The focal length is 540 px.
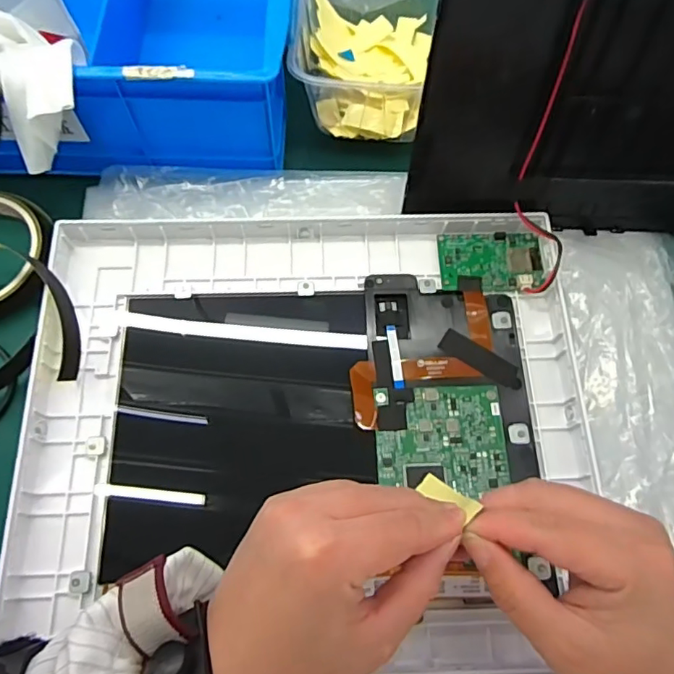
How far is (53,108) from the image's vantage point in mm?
299

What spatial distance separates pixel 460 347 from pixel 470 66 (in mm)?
145

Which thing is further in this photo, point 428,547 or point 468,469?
point 468,469

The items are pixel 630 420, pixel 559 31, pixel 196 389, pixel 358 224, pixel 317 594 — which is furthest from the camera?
pixel 196 389

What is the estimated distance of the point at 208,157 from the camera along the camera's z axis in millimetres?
351

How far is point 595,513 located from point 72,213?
1.144ft

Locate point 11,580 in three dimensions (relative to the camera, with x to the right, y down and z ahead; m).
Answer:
(-0.163, 0.122, 0.260)

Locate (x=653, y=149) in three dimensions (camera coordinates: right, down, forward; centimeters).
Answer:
(18.2, -10.7, 31.8)

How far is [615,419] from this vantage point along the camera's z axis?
306 millimetres

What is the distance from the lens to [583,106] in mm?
296

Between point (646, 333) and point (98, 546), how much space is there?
332mm

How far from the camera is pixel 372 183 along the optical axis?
355 mm

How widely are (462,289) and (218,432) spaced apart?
0.896 meters

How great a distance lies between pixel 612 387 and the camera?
1.021ft

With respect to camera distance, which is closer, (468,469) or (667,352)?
(468,469)

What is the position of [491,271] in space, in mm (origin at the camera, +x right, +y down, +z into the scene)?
(96, -40, 339)

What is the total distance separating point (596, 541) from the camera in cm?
18.5

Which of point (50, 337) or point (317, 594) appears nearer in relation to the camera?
point (317, 594)

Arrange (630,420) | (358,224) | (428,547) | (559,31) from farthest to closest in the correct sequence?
(358,224) > (630,420) > (559,31) > (428,547)

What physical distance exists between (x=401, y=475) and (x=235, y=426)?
91.5 centimetres

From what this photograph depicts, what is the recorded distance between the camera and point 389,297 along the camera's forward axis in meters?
0.330

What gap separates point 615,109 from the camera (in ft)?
0.979

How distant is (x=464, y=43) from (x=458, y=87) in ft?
0.068
